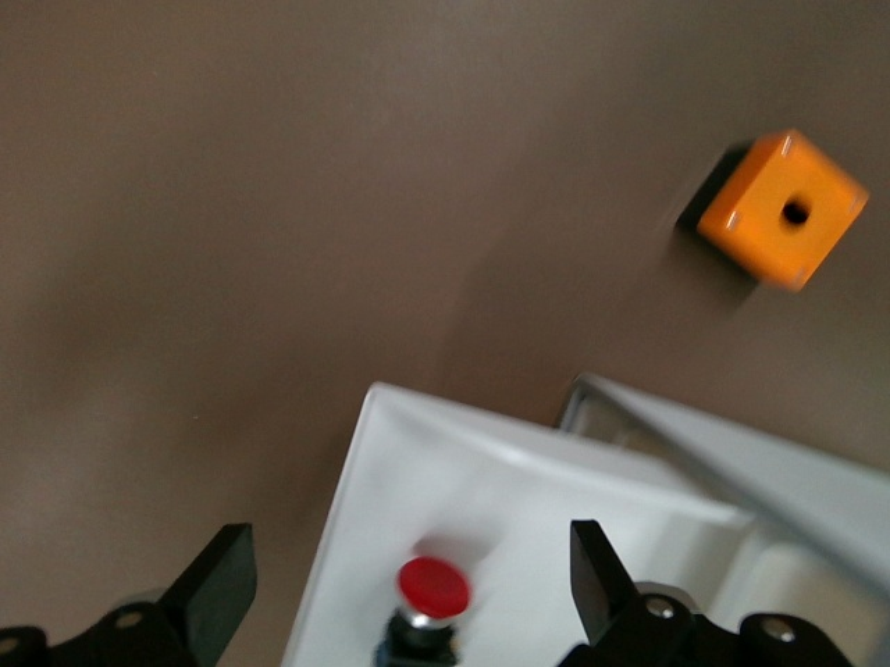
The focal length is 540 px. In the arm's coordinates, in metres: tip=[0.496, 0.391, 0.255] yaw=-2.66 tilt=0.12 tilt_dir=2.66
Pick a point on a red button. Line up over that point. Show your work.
Red button: pixel (434, 587)
Where the gripper would land: (409, 408)
Error right in the image: about 0.011 m
Error up in the image: about -0.094 m
Image right, in the arm's axes = (cos(yaw), sin(yaw)) = (cos(-2.66), sin(-2.66)) = (-0.886, -0.463)
Image up, in the arm's axes = (-sin(yaw), cos(yaw)) = (0.463, -0.886)
Move = error right * image right + error up * image up = 0.011 * (-0.886, -0.463) + (-0.094) * (0.463, -0.886) = (-0.053, 0.078) m
Goal = tip + move = (0.496, 0.391) + (-0.053, 0.078) = (0.443, 0.469) m
Length of the move = sqrt((-0.053)^2 + 0.078^2) = 0.094 m
Lined up to begin with (within 0.02 m)? 0.094 >= 0.02, so no
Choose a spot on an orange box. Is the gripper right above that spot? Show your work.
Orange box: pixel (786, 204)
Where the gripper would land: (409, 408)
Error right in the image: about 0.263 m
Error up in the image: about 0.100 m
Image right, in the arm's axes = (cos(yaw), sin(yaw)) = (cos(-2.66), sin(-2.66)) = (-0.886, -0.463)
Image up, in the arm's axes = (-sin(yaw), cos(yaw)) = (0.463, -0.886)
Move = error right * image right + error up * image up = 0.263 * (-0.886, -0.463) + 0.100 * (0.463, -0.886) = (-0.187, -0.210) m
Goal = tip + move = (0.496, 0.391) + (-0.187, -0.210) = (0.309, 0.181) m
Length of the move = sqrt((-0.187)^2 + (-0.210)^2) = 0.281 m
Lined up (within 0.02 m)? 0.281 >= 0.02, so no
